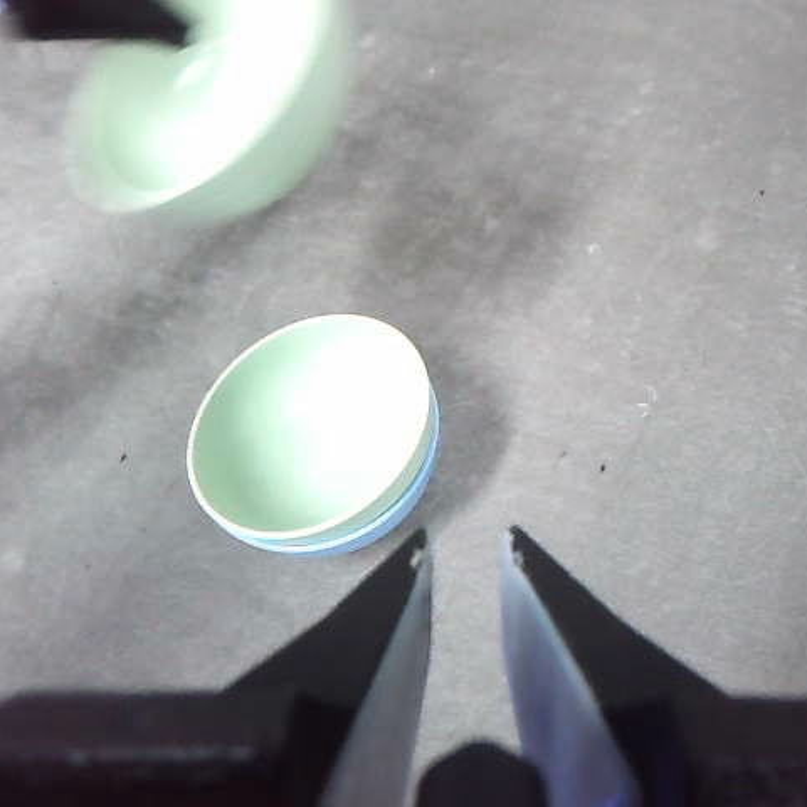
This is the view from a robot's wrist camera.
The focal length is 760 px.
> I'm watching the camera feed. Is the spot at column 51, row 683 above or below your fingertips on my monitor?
below
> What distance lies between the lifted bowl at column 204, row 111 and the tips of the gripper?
0.376 m
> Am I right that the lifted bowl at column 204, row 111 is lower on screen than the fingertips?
no
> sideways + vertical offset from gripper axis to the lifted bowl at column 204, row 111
0.146 m left, 0.069 m up
